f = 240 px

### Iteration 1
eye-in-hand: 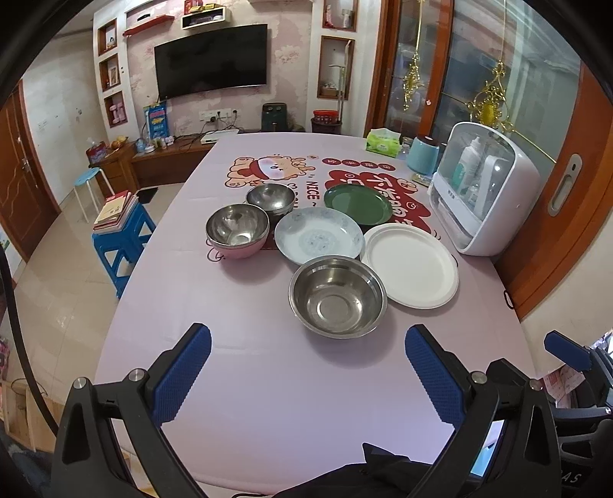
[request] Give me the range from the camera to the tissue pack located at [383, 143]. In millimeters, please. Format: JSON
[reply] {"result_mm": 813}
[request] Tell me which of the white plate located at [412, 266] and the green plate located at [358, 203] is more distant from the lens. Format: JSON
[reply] {"result": "green plate"}
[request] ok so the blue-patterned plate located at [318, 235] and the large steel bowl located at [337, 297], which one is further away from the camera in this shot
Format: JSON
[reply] {"result": "blue-patterned plate"}

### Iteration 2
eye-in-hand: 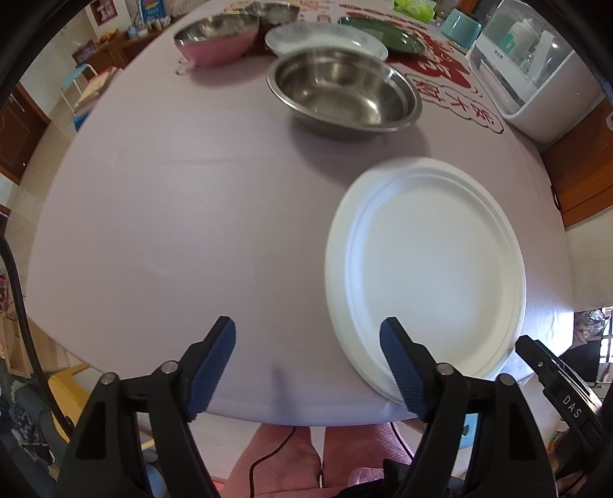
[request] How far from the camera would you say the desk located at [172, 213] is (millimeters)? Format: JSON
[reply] {"result_mm": 185}
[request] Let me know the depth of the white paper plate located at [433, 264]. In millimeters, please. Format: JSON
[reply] {"result_mm": 192}
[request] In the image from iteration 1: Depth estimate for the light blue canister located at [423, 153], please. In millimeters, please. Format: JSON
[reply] {"result_mm": 710}
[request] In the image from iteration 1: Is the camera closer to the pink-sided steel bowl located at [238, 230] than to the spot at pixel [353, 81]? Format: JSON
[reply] {"result": true}
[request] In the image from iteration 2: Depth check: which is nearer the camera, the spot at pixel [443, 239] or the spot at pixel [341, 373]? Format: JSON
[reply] {"result": "spot at pixel [341, 373]"}
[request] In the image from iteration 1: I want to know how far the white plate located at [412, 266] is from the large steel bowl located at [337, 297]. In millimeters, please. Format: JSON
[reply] {"result_mm": 187}
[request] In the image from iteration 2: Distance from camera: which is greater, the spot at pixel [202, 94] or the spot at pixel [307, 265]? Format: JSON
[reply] {"result": "spot at pixel [202, 94]"}
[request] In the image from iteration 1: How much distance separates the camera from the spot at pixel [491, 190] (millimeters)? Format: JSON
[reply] {"result_mm": 366}
